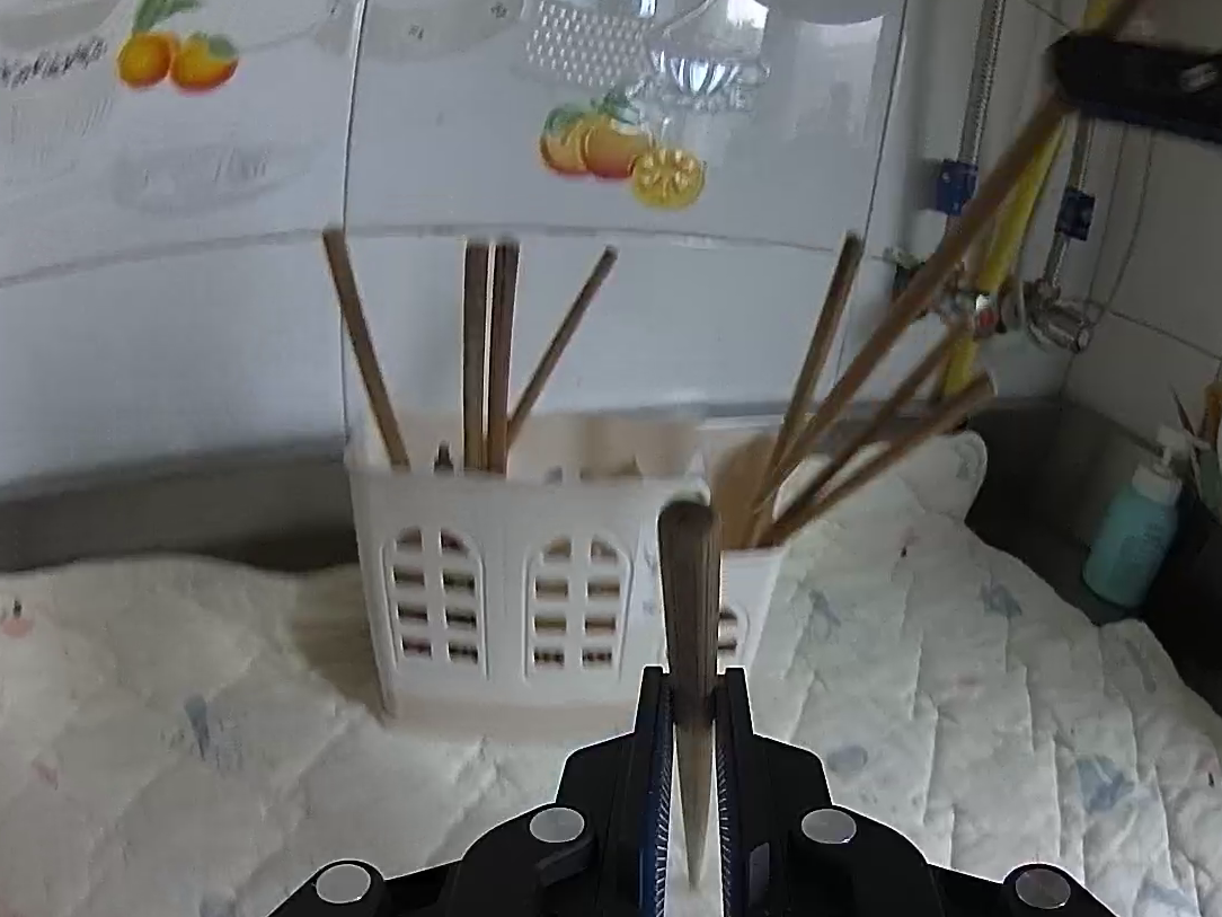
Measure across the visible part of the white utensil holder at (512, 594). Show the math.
Real span ≈ 15.3 cm
Opposite edges: (526, 738), (528, 422)
Span in the image = √((528 - 526)² + (738 - 422)²) = 316 px
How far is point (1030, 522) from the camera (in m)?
0.648
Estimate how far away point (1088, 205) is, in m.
0.456
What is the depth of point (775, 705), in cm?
37.4
